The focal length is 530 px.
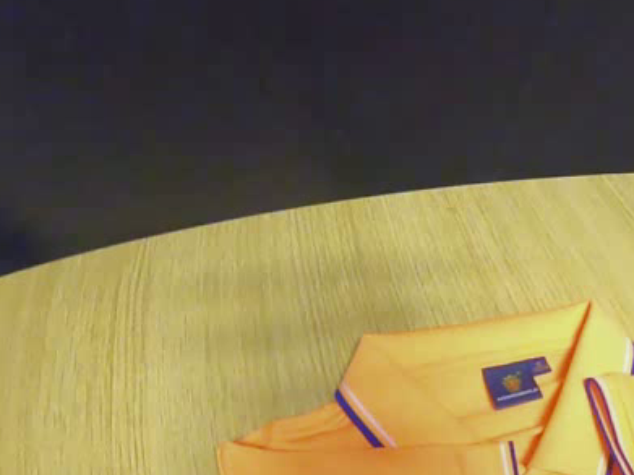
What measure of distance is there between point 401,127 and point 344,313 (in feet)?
0.527

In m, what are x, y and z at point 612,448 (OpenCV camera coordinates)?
(0.143, 0.121, 0.208)

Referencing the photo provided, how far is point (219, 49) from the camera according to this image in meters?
0.312

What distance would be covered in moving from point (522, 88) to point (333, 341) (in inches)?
9.41

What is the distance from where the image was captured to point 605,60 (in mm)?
321

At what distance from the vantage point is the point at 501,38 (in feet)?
1.018

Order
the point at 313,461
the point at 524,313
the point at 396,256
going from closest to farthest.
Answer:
1. the point at 313,461
2. the point at 524,313
3. the point at 396,256

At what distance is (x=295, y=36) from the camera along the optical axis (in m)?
0.308

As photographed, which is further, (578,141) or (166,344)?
(578,141)

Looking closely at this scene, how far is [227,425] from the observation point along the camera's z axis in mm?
267

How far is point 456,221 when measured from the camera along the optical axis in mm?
371

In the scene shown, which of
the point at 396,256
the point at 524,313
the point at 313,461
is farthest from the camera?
the point at 396,256

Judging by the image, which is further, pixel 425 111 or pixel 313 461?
pixel 425 111

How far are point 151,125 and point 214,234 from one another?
0.105 metres

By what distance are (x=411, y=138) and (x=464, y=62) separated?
79mm

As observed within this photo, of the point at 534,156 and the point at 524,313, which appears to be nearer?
the point at 524,313

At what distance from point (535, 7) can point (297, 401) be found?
306 millimetres

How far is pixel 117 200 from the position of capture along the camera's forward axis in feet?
1.318

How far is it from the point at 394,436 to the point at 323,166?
236 mm

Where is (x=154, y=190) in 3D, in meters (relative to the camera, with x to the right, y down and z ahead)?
(-0.132, -0.045, 0.399)

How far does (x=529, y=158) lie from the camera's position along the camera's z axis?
1.316 feet

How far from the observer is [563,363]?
9.97 inches

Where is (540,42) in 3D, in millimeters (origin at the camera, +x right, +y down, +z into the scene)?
(135, -158, 313)
